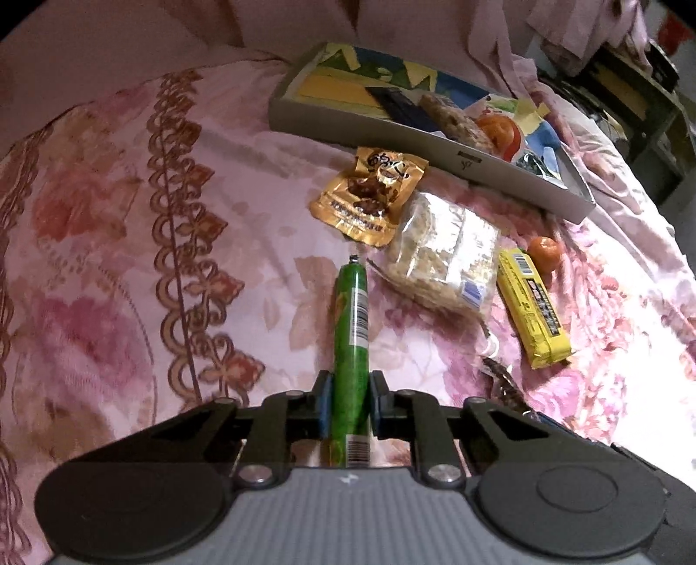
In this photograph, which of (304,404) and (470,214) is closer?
(304,404)

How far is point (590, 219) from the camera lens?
13.82 inches

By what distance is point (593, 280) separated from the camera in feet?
0.92

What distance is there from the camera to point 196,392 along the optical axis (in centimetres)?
14.4

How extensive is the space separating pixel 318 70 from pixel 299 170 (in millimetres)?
238

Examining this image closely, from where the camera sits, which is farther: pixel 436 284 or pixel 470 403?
pixel 436 284

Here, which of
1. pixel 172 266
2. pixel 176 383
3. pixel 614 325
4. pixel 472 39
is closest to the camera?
pixel 176 383

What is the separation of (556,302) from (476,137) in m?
0.17

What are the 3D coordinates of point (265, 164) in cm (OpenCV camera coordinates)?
(-6.5, -10.4, 22.3)

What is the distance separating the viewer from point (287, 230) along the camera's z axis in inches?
8.15

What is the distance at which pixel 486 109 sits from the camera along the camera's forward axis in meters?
0.31

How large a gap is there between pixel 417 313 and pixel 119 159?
261mm

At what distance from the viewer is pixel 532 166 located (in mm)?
289

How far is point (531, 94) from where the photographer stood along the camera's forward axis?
0.46 metres

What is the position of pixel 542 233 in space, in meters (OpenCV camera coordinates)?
(0.197, -0.070, 0.284)

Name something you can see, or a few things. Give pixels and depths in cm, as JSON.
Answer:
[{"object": "yellow bar", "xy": [533, 309], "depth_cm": 21.7}, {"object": "gold pouch", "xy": [370, 196], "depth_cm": 23.1}, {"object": "tangerine", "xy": [544, 254], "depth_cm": 24.6}, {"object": "green stick snack", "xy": [351, 313], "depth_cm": 16.6}, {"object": "shallow grey box", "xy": [392, 131], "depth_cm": 24.4}]

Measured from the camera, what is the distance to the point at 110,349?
0.13 m

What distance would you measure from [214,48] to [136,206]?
0.33 meters
